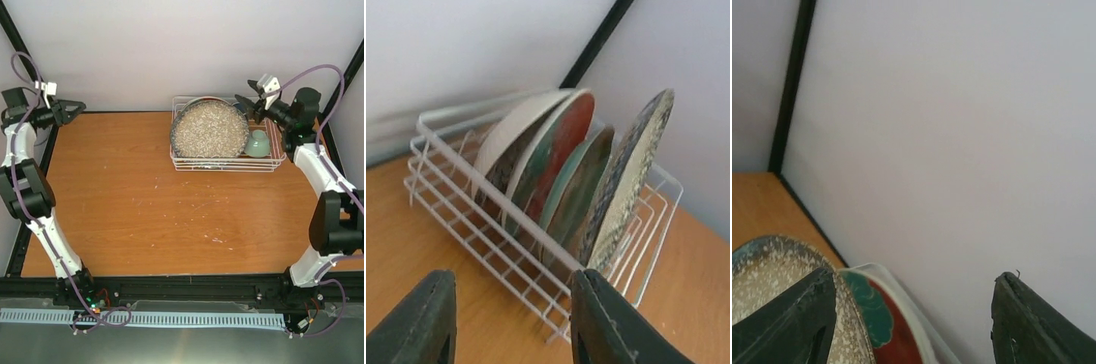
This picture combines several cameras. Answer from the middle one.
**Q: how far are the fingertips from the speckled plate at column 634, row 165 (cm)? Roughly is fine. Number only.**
34

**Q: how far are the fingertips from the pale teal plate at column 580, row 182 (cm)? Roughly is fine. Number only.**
42

